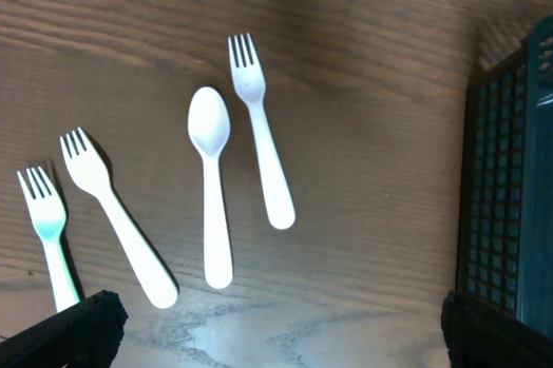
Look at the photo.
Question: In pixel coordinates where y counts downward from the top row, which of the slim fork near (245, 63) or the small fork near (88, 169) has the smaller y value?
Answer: the slim fork

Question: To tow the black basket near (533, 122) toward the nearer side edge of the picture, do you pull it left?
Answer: no

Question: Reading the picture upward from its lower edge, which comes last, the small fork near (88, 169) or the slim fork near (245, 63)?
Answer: the slim fork

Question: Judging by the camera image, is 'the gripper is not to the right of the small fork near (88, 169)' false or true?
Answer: false

